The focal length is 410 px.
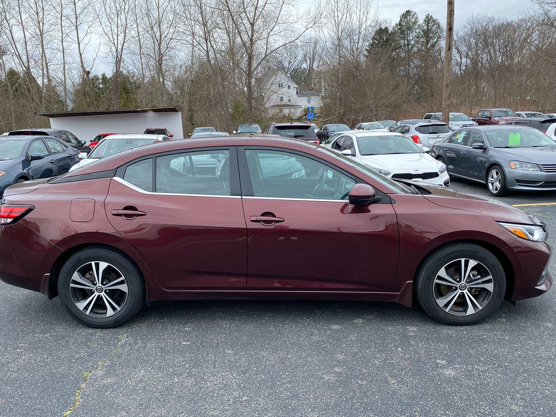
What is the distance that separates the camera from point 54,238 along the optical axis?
3380 mm

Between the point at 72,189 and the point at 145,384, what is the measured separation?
1771 mm

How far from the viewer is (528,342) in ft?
10.5

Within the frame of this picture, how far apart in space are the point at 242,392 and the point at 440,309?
177cm

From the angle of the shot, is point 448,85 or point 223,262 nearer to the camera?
point 223,262

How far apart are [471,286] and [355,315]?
3.26 feet

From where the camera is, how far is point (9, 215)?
349cm

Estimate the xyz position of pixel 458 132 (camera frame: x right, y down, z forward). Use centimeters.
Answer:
(497, -209, 1140)

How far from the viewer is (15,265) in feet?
11.5

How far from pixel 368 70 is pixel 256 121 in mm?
12313

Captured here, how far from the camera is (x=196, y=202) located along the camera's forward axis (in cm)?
342

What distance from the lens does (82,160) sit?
32.0ft

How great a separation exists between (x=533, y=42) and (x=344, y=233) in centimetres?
4434

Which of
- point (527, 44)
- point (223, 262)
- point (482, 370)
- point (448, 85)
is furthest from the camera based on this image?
point (527, 44)

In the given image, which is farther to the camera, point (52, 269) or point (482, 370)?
point (52, 269)

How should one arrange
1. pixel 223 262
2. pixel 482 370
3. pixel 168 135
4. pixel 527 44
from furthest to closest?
pixel 527 44 → pixel 168 135 → pixel 223 262 → pixel 482 370

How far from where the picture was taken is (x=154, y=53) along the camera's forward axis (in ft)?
119

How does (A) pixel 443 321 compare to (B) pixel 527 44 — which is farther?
(B) pixel 527 44

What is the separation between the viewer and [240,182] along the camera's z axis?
3465mm

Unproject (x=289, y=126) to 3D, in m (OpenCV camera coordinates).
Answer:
(0.37, -2.55, 12.91)

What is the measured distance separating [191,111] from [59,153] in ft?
93.8

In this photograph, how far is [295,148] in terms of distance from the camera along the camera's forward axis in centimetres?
353

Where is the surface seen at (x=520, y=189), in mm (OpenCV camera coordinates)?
(5086, -389, 8694)
